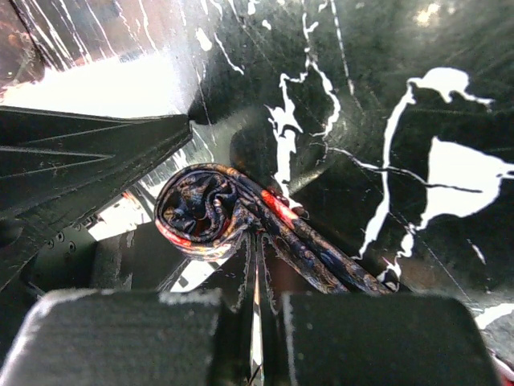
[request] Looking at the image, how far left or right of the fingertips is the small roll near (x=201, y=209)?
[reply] 2.4 centimeters to the left
